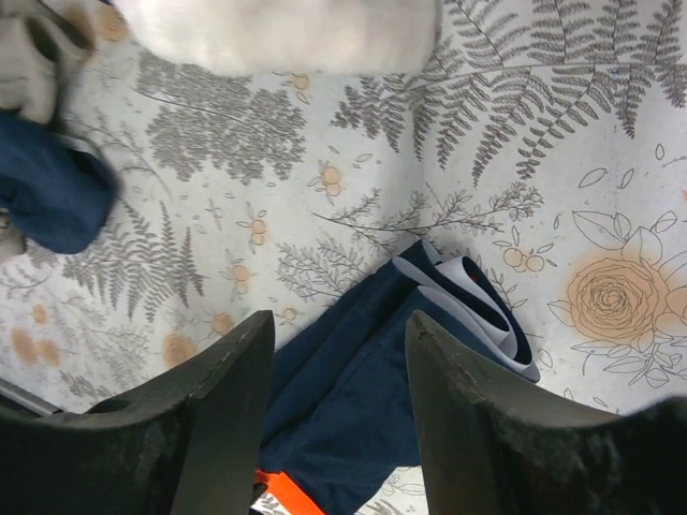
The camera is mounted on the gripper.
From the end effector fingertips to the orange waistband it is 21 centimetres.
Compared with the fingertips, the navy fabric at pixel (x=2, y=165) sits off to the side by 25 centimetres to the left.
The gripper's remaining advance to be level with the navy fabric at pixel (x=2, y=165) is 19 centimetres.
